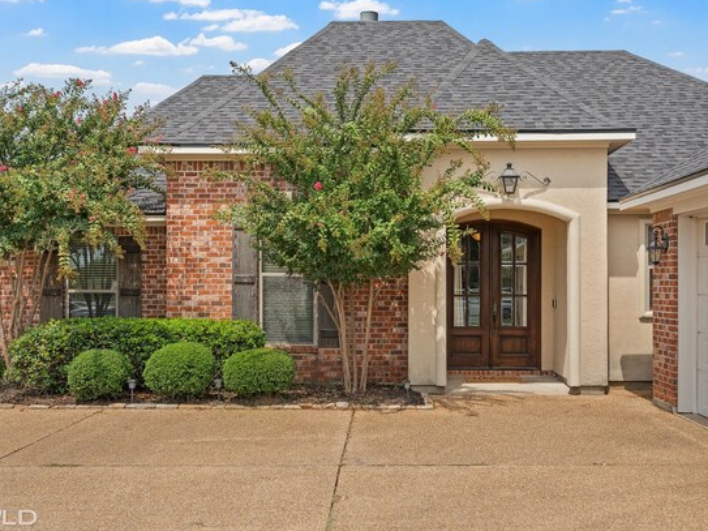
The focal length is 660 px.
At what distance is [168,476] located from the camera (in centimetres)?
548

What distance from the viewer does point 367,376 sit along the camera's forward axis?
30.2 feet

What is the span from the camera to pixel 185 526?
4401 mm

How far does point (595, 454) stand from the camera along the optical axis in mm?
6134

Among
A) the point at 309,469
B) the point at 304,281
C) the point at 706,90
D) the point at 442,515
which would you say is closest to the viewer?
the point at 442,515

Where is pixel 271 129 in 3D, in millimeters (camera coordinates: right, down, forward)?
(-1096, -1811, 8864)

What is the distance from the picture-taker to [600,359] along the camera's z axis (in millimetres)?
9175

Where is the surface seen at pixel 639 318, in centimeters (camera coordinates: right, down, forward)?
(427, 80, 983)

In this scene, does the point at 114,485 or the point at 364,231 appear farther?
the point at 364,231

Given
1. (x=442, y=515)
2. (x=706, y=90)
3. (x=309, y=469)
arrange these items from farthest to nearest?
1. (x=706, y=90)
2. (x=309, y=469)
3. (x=442, y=515)

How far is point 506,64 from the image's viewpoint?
35.0ft

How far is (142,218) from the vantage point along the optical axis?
31.5 ft

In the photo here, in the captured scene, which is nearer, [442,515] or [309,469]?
[442,515]

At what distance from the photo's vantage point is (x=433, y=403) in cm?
853

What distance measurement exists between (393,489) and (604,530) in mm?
1561

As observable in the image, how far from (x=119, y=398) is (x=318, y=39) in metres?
6.95

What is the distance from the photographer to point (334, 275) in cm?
833

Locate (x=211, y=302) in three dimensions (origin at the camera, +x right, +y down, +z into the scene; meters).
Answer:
(-2.05, 0.53, 9.62)

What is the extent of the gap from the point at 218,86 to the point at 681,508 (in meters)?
10.8

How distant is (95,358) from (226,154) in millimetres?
3184

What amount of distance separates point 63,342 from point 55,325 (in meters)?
0.31

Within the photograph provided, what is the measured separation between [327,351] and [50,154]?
4689 mm

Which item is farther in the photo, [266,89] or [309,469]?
[266,89]
